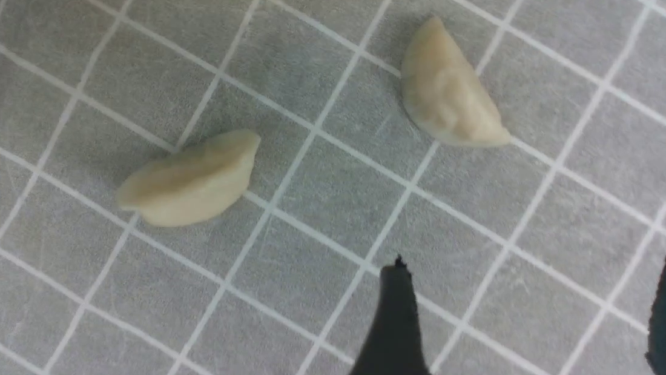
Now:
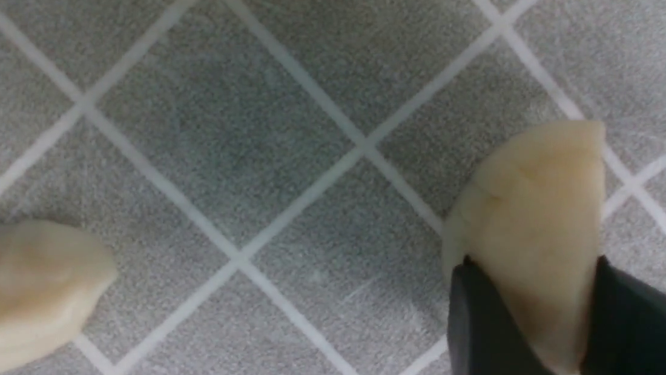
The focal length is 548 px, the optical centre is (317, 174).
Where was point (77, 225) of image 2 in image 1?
[234, 131]
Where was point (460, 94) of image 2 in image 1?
[400, 9]
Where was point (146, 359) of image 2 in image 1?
[284, 194]
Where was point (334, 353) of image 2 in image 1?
[378, 164]
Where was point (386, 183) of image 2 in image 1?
[377, 66]
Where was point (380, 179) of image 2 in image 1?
[373, 65]
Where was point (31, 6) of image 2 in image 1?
[183, 34]
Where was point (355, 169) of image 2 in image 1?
[358, 64]
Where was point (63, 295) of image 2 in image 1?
[238, 159]
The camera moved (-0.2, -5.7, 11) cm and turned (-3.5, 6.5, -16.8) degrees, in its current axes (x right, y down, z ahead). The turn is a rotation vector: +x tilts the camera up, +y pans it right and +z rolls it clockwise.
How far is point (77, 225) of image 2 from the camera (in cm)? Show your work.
Same point in image 1: (234, 131)
Lens distortion: small
Corrected for the turn = (234, 131) rotated by (3.5, -6.5, 16.8) degrees = (191, 64)
Shift in y = 64 − 225 = -161 px
Pixels from centre = 64 − 174 = -110 px
Depth = (focal length × move down − pixels from centre × move ahead) ÷ shift = (548 × (-5.7) − (-110) × 11) ÷ (-161) = (-3123.6 − (-1210)) ÷ (-161) = -1913.6 ÷ (-161) = 11.9 cm
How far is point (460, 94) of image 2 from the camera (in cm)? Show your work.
Same point in image 1: (400, 9)
Lens distortion: small
Corrected for the turn = (400, 9) rotated by (3.5, -6.5, 16.8) degrees = (388, -3)
Shift in y = -3 − 94 = -97 px
Pixels from centre = -3 − 174 = -177 px
Depth = (focal length × move down − pixels from centre × move ahead) ÷ shift = (548 × (-5.7) − (-177) × 11) ÷ (-97) = (-3123.6 − (-1947)) ÷ (-97) = -1176.6 ÷ (-97) = 12.1 cm
